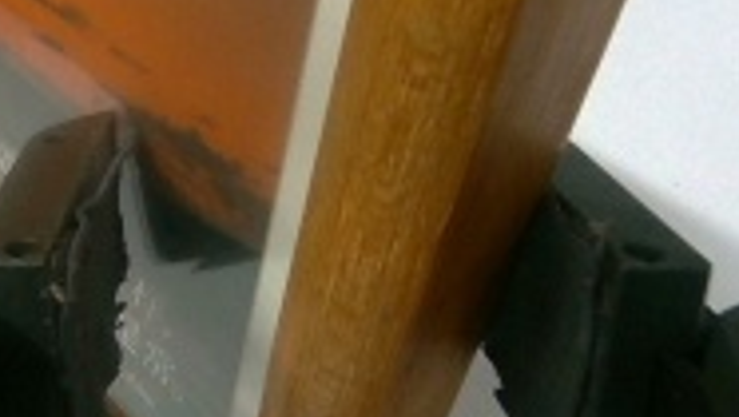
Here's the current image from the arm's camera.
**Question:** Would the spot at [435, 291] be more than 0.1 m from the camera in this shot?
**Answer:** No

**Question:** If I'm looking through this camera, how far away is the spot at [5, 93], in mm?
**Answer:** About 117 mm

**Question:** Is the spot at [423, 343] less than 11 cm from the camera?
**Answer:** Yes

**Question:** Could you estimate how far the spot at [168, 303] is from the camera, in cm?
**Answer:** About 9.5 cm

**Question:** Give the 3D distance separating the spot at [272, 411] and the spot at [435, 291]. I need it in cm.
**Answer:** About 2.1 cm

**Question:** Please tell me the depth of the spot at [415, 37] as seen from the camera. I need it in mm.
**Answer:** About 61 mm

